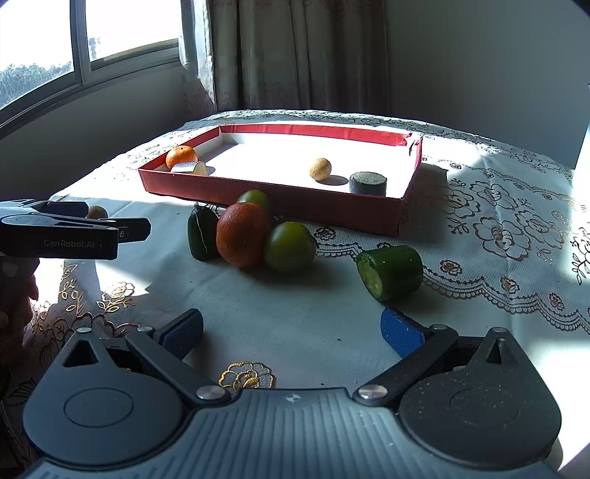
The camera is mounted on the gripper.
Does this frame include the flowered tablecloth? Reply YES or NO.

YES

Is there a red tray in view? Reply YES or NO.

YES

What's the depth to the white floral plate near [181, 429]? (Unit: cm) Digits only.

white floral plate not visible

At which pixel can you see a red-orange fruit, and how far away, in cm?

[243, 234], 17.8cm

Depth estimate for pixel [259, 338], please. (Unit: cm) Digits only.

15.0

